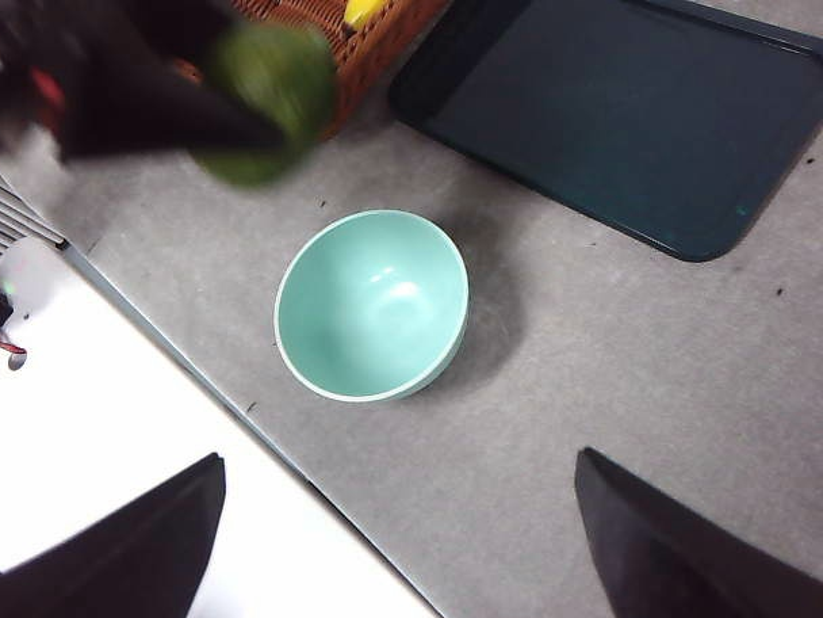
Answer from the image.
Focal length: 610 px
<question>Is the bowl at 371,306 on the gripper's line, within 3 centimetres? (Y/N)</question>
<answer>N</answer>
<question>Is the avocado at 264,96 on the gripper's line, within 5 centimetres? (Y/N)</question>
<answer>N</answer>
<question>From the fingertips, how far forward (along the gripper axis) is the bowl at 371,306 (centimeters)?</question>
<answer>27.8 centimetres</answer>
<question>Along the direction of approach, how far does the avocado at 264,96 lie ahead of the tips (centimeters)?</question>
<answer>15.0 centimetres</answer>
